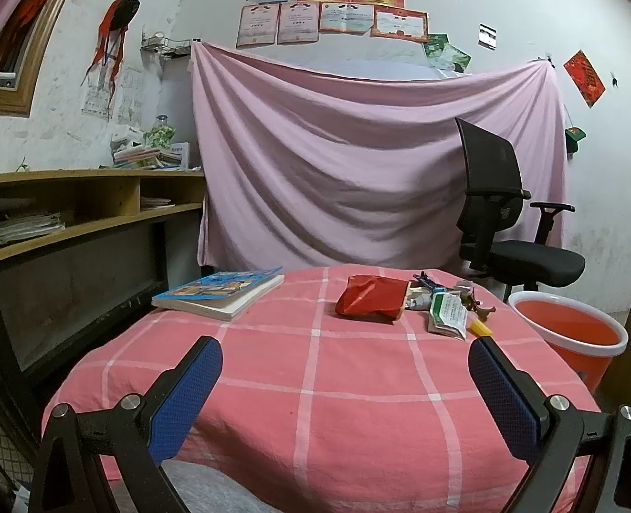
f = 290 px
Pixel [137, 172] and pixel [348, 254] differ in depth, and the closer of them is pixel [137, 172].
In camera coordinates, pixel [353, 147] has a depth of 118 cm.
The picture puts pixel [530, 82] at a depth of 101 cm.
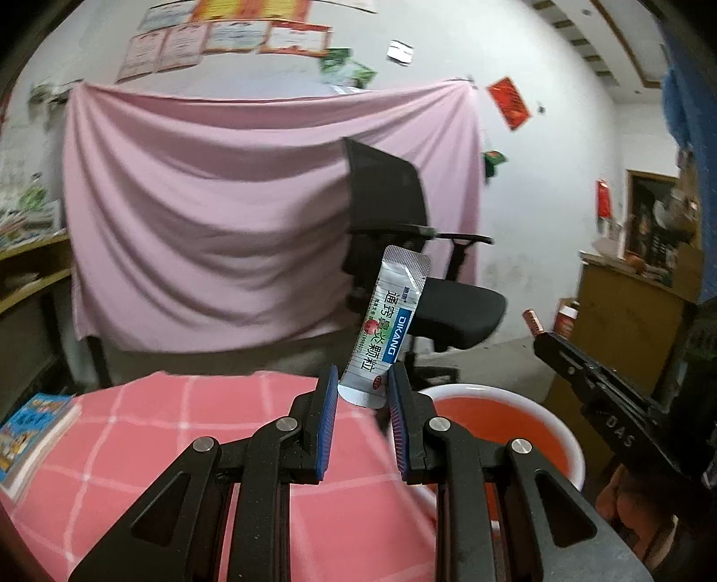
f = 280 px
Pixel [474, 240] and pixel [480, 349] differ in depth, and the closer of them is pixel [474, 240].
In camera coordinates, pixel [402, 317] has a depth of 12 cm.
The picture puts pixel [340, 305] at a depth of 109 cm.
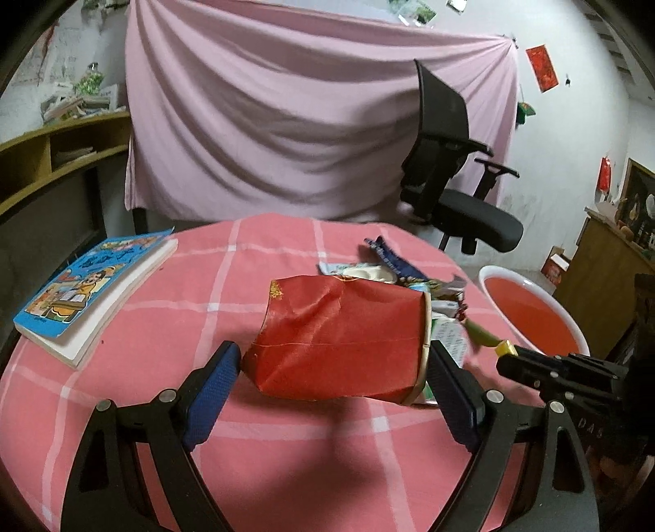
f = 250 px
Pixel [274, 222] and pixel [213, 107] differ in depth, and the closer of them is pixel [274, 222].
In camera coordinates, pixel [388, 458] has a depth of 11 cm.
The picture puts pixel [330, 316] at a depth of 11 cm.
